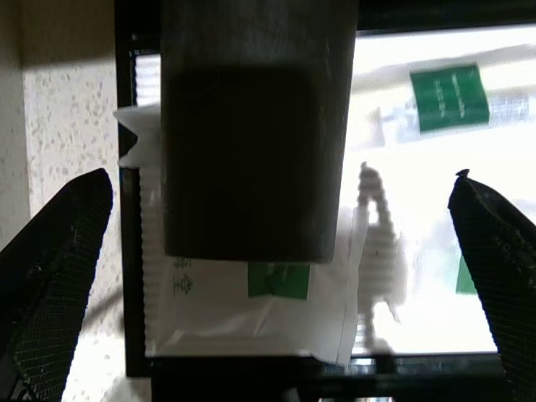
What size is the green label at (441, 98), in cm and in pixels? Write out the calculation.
True span ≈ 3.0 cm
Edge pixels: (417, 102), (485, 92)
Span in the image = √((485 − 417)² + (102 − 92)²) = 69 px
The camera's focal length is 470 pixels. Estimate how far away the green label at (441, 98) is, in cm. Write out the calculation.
Distance = focal length × true span ÷ span in the image = 470 × 3.0 ÷ 69 = 20.4 cm
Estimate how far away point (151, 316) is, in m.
0.218
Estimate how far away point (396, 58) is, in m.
0.217
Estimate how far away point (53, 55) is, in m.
0.296
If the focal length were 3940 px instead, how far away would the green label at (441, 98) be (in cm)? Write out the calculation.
Distance = focal length × true span ÷ span in the image = 3940 × 3.0 ÷ 69 = 171.3 cm
